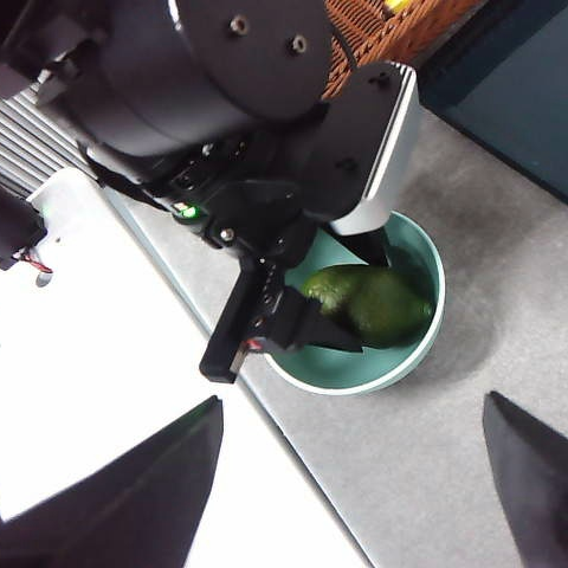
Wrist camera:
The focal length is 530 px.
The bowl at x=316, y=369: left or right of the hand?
left

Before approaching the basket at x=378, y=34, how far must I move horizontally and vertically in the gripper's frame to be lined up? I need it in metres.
right: 0.018 metres, up: 0.098 metres

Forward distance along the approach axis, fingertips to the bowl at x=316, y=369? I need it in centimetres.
around 18.7 centimetres

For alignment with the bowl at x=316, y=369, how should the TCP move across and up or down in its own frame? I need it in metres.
left: 0.022 metres, down: 0.100 metres

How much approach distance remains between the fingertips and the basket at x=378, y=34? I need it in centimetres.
around 30.4 centimetres

